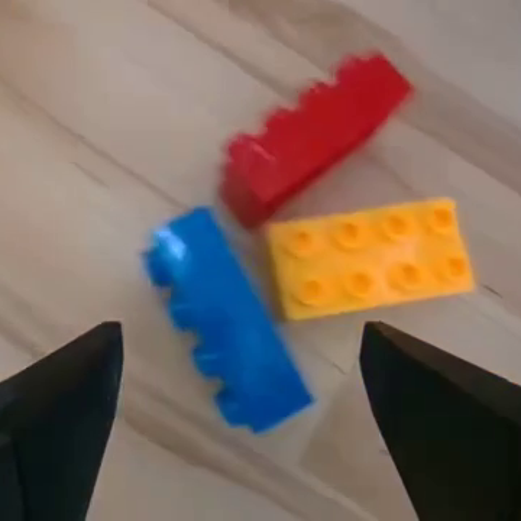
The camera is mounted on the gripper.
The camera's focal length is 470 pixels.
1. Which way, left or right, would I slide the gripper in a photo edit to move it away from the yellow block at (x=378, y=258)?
Left
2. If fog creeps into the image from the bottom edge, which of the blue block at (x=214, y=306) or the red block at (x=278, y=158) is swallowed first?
The blue block
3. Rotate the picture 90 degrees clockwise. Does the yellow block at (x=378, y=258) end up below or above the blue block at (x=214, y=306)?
Below
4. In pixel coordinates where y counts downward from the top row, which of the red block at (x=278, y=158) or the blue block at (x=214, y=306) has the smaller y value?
The red block
